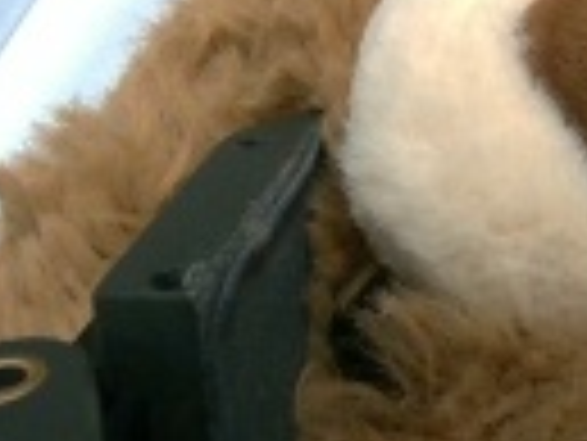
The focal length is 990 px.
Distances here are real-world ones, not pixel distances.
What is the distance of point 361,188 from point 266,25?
2.7 centimetres

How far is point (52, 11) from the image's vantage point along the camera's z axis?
24.8 centimetres

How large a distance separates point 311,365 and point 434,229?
0.057ft

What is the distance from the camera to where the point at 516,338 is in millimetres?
85

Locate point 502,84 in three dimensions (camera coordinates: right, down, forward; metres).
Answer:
(0.018, -0.012, 0.085)

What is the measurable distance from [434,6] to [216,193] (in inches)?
1.01

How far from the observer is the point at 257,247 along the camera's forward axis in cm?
8.1

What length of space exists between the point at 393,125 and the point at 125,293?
0.029m

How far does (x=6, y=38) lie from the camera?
0.248 metres

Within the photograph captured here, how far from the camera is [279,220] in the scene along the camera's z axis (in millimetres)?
86

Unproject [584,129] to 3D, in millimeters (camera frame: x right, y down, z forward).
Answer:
(25, -8, 82)

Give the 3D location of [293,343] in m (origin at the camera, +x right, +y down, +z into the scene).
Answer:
(0.000, 0.011, 0.090)

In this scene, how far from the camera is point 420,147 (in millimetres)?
89

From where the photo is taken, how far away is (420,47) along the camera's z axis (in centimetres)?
8.9

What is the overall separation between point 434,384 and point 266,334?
1.6 cm

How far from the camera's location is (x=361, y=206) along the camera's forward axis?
0.092 metres

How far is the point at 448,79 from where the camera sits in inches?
3.44
